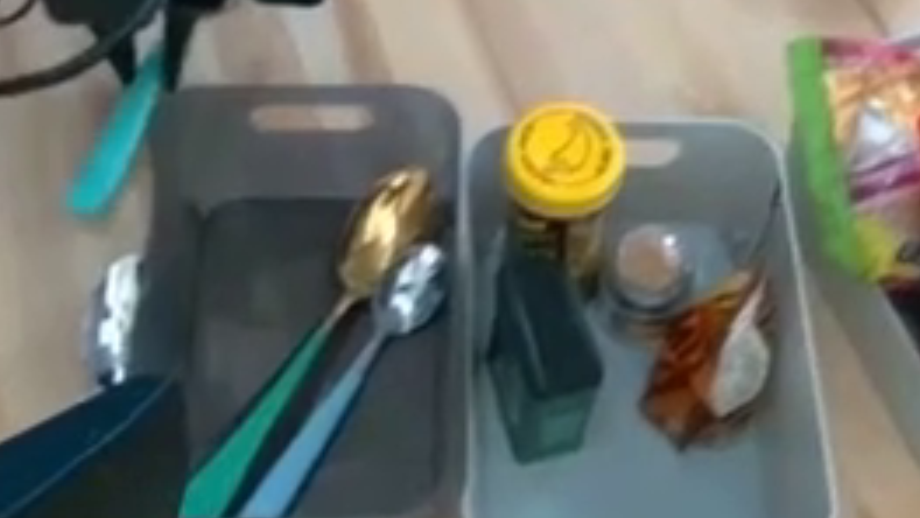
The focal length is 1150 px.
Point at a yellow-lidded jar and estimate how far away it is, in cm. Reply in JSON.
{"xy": [564, 141], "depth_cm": 45.9}
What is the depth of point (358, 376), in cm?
51.7
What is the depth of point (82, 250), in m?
0.55
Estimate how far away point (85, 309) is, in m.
0.54
